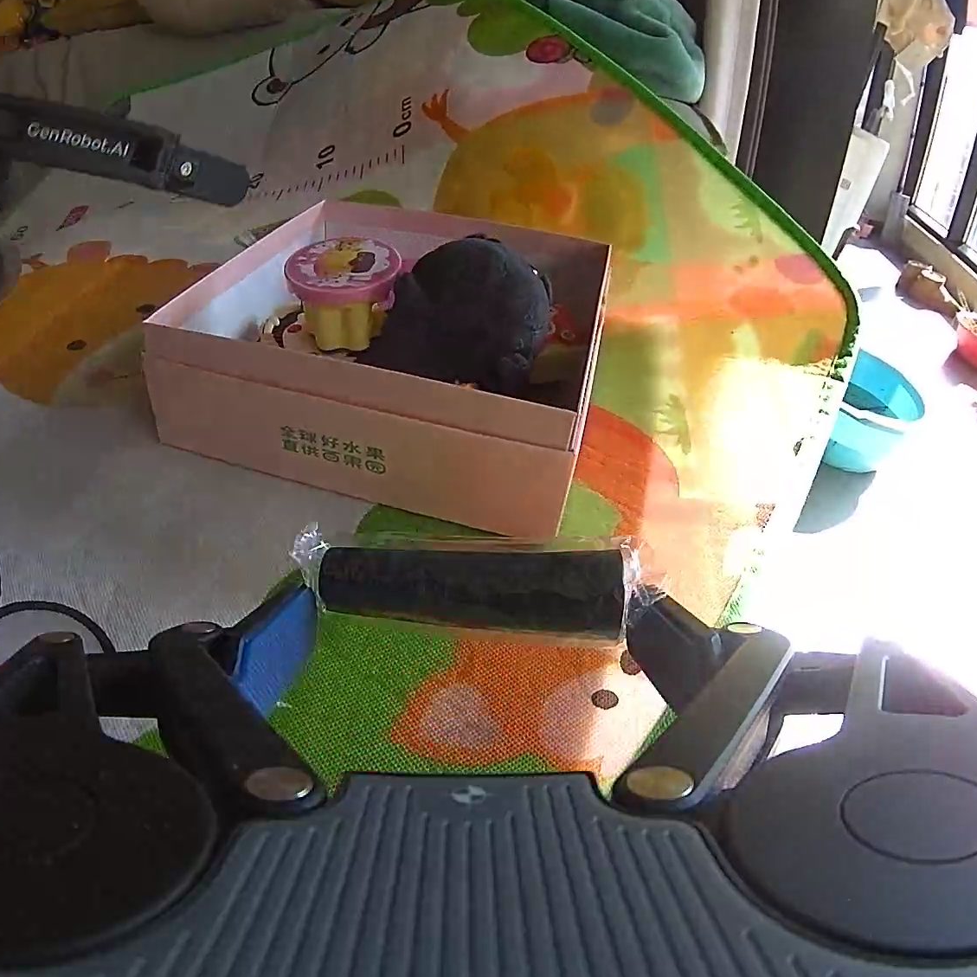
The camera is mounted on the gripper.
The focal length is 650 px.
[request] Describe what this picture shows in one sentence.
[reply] A gripper holds a dark roll in clear plastic wrap in front of an open pink box containing a small tub with a pink lid and a dark rounded object, all on a colourful cartoon-print mat.
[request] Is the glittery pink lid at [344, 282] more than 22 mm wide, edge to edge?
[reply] yes
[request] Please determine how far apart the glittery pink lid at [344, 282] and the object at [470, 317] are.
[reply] 63 mm
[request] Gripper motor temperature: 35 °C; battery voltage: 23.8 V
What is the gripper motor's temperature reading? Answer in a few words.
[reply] 35 °C
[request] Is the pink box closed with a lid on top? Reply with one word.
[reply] No
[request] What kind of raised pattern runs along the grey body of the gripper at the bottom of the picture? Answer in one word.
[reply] Ridges
